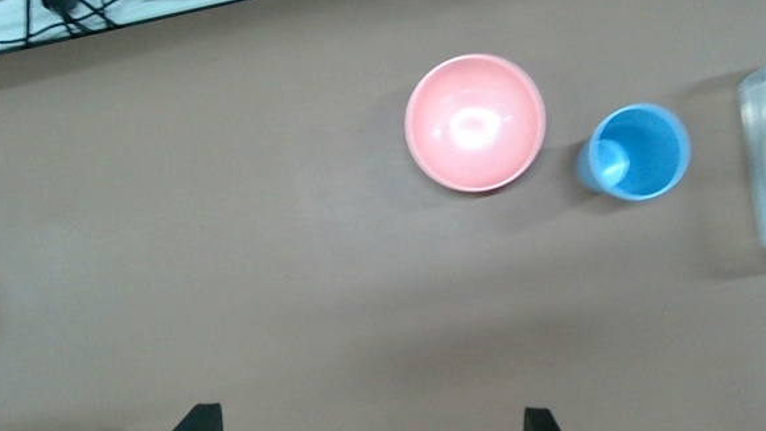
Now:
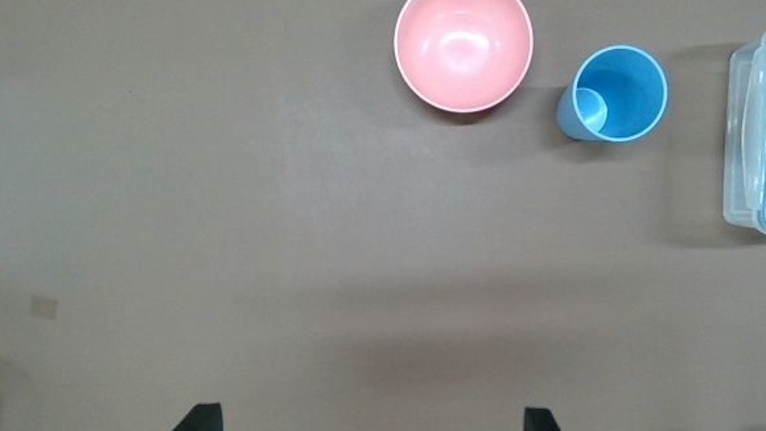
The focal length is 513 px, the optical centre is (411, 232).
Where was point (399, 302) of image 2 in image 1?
[451, 379]
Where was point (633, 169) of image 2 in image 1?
[662, 212]
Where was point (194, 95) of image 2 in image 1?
[223, 211]
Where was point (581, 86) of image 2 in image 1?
[596, 141]
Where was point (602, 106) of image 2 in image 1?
[623, 156]
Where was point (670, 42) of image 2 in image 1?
[676, 83]
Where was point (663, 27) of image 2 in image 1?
[666, 68]
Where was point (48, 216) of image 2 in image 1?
[102, 347]
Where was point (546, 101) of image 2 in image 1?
[563, 160]
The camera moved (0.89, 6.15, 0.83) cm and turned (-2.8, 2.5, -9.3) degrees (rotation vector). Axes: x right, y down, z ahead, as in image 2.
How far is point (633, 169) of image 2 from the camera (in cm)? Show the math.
In image 1: (662, 212)
Lens distortion: small
With the camera's turn undone = (662, 212) rotated by (2.8, -2.5, 9.3) degrees = (637, 226)
Disparity in y = 226 - 169 = 57 px
Pixels from centre = 226 - 232 = -6 px
Depth = (focal length * move down - pixels from centre * move ahead) / disparity = (513 * 6.15 - (-6) * 0.83) / 57 = (3154.95 - (-4.98)) / 57 = 3159.93 / 57 = 55.4 cm
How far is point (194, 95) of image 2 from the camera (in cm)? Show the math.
In image 1: (223, 211)
Lens distortion: small
With the camera's turn undone = (223, 211) rotated by (2.8, -2.5, 9.3) degrees = (204, 153)
Disparity in y = 153 - 95 = 58 px
Pixels from centre = 153 - 232 = -79 px
Depth = (focal length * move down - pixels from centre * move ahead) / disparity = (513 * 6.15 - (-79) * 0.83) / 58 = (3154.95 - (-65.57)) / 58 = 3220.52 / 58 = 55.5 cm
